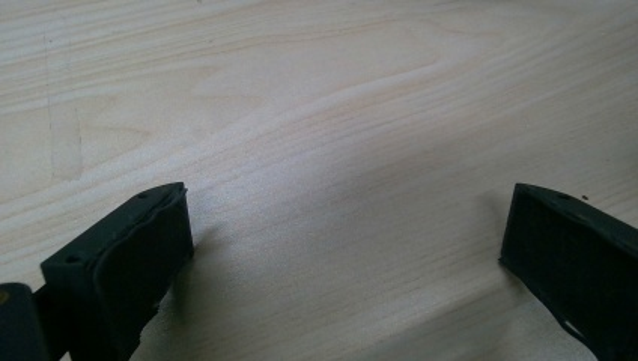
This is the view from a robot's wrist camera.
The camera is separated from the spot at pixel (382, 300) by 9.6 centimetres.
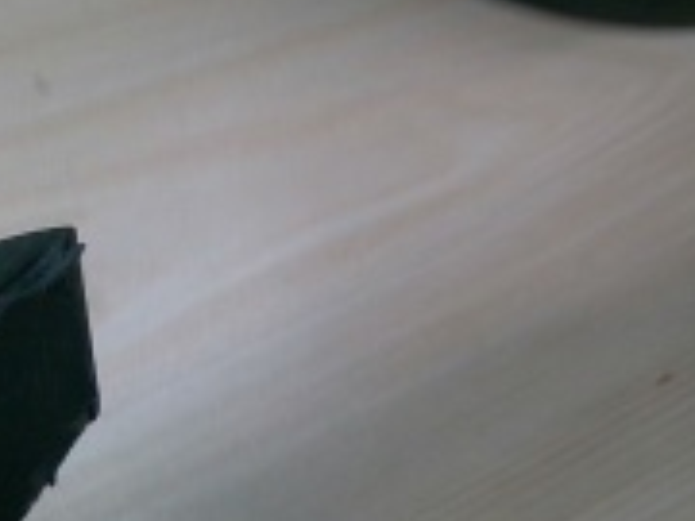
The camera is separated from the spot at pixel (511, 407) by 17.6 centimetres.
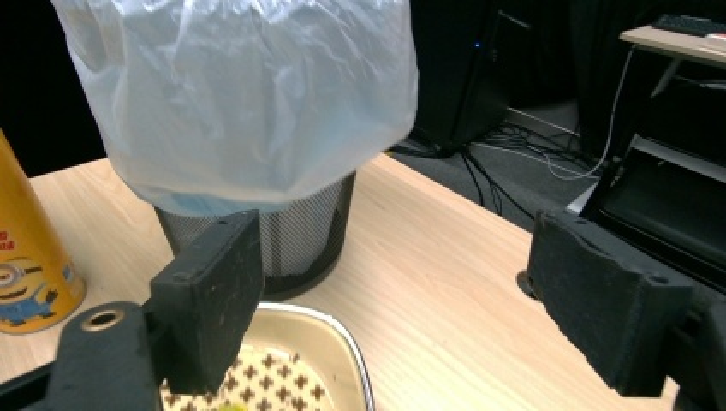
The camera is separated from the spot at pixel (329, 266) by 41.0 centimetres.
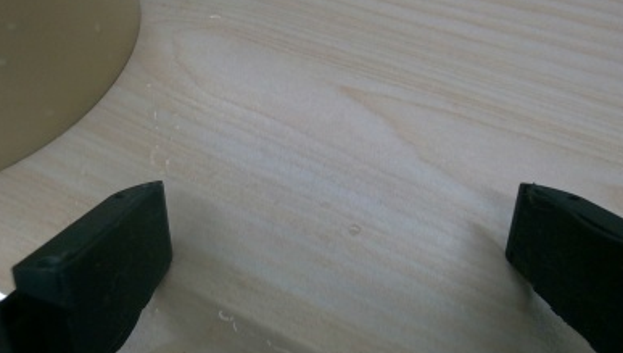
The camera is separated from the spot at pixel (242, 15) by 14.1 centimetres.
